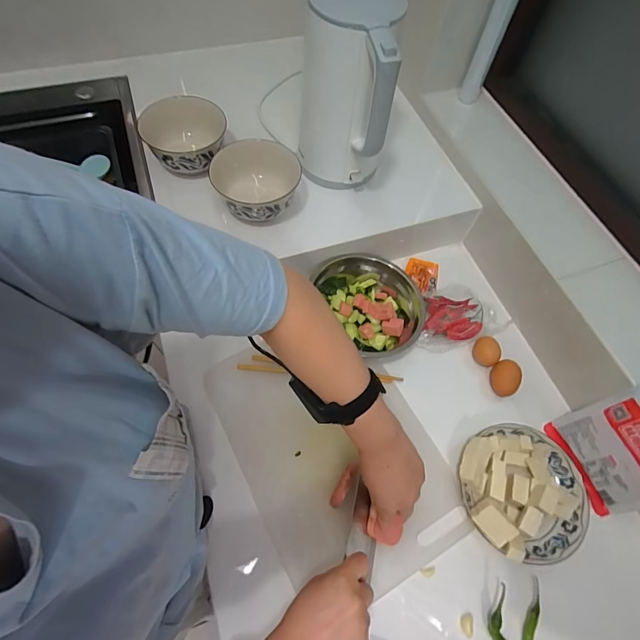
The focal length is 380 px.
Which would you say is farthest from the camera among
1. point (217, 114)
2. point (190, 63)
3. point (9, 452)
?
point (190, 63)

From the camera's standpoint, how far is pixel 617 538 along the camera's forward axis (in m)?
0.548

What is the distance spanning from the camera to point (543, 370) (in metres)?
0.654

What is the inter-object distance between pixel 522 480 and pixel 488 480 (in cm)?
4.4

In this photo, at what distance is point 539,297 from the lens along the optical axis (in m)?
0.682

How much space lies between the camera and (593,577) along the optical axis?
52.5 cm

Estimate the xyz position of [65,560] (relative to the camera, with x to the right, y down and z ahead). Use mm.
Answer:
(-151, 142, 224)

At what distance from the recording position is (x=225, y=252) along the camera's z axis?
27.3 centimetres

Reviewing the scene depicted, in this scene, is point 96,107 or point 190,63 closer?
point 96,107

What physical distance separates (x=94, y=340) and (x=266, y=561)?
41.5 cm

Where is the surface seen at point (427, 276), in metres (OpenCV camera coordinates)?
(0.197, -0.079, 0.694)

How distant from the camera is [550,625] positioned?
500 mm

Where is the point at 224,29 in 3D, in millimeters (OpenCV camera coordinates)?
(-218, -665, 869)

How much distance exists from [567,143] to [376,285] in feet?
1.402

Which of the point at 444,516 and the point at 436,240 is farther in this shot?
the point at 436,240

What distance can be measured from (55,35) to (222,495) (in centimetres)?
86.0

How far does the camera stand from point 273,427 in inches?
22.74

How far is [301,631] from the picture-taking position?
352 millimetres

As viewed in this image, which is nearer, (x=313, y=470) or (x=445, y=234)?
(x=313, y=470)

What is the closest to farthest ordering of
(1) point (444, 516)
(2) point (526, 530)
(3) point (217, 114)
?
(2) point (526, 530), (1) point (444, 516), (3) point (217, 114)

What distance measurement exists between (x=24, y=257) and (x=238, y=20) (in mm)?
879

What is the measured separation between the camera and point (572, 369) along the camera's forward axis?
0.648 metres

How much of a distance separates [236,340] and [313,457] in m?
0.216
